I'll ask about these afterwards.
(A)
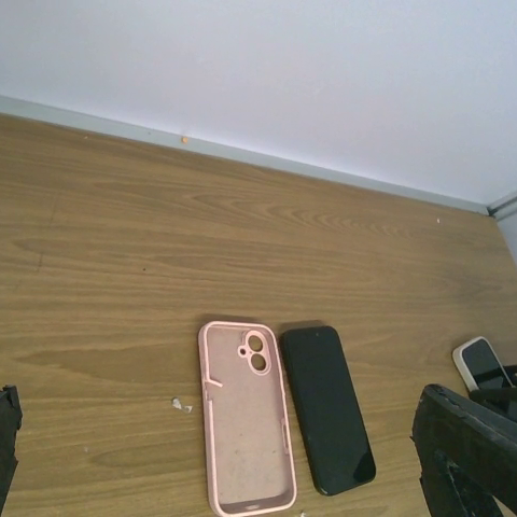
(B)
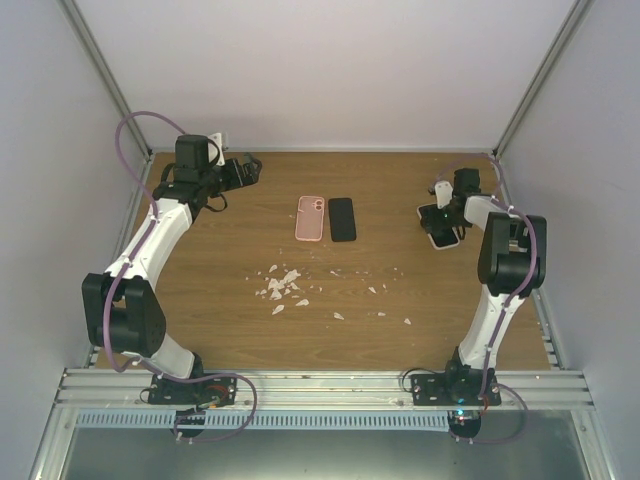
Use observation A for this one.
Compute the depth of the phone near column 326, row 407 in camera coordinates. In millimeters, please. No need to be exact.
391
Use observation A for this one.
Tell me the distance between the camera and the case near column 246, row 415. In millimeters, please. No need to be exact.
356
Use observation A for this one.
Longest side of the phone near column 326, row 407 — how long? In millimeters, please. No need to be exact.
146
